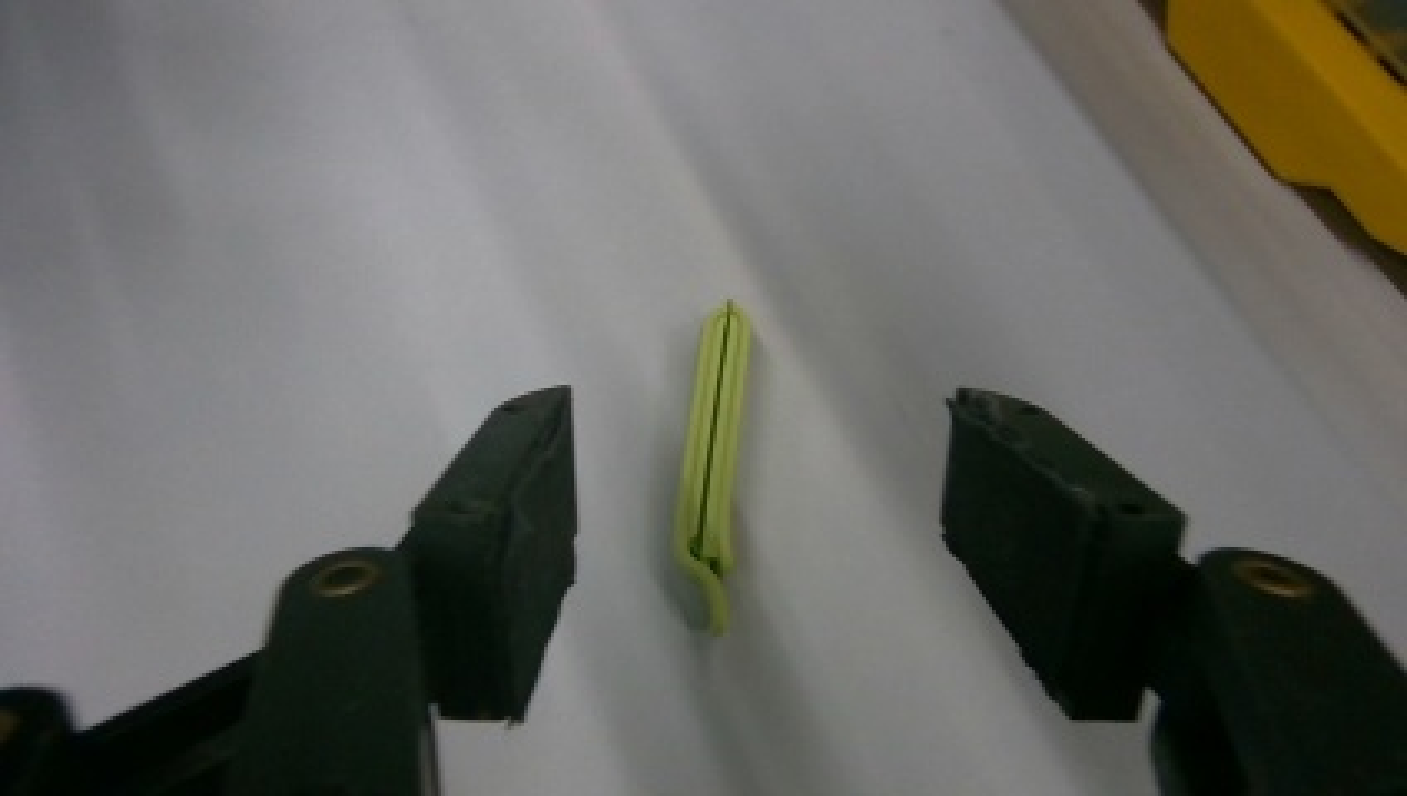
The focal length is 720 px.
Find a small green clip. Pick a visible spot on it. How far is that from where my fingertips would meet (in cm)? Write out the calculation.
Where the fingertips would meet: pixel (758, 452), depth: about 11.2 cm
Small green clip: pixel (715, 465), depth: about 14.2 cm
Ahead = object depth - fingertip depth = 14.2 - 11.2 = 3.0 cm
Right of the fingertips: about -0.6 cm
Down from the fingertips: about 0.5 cm
Straight-line distance = sqrt(ahead^2 + right^2 + down^2) = sqrt(3.0^2 + (-0.6)^2 + 0.5^2) = 3.1 cm
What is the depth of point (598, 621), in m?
0.14
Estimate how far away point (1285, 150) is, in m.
0.18
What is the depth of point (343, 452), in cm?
15.0
